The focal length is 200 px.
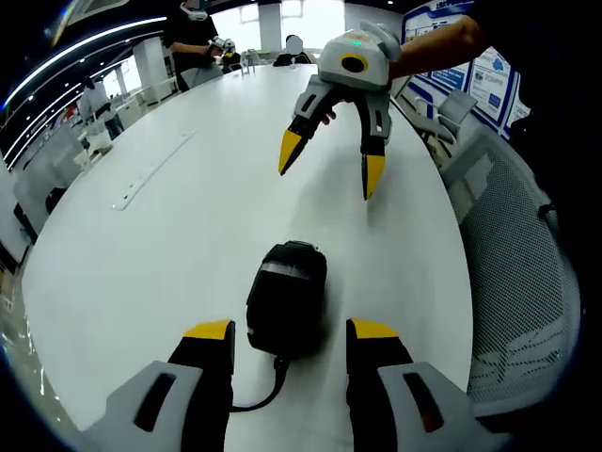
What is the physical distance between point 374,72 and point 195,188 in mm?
302

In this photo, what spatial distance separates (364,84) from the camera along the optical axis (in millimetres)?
164

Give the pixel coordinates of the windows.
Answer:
[311,18]

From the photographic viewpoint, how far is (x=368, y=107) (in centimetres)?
18.4

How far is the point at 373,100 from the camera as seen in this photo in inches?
7.12

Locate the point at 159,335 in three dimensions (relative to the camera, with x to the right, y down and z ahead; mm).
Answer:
(-152, 118, 159)

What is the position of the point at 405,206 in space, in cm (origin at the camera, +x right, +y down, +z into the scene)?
(16.5, -3.5, 26.6)

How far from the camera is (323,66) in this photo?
0.505 feet

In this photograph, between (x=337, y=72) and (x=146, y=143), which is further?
(x=146, y=143)

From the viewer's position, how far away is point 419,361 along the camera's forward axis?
0.144 m

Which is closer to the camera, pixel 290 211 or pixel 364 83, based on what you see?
pixel 364 83

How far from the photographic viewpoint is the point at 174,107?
67.0cm

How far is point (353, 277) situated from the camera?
0.675ft

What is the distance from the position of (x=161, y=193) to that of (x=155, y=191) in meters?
0.021

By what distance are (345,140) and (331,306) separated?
0.331 m

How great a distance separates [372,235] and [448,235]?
132 mm

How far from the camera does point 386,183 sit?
0.296 metres

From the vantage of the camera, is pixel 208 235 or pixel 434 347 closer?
pixel 434 347
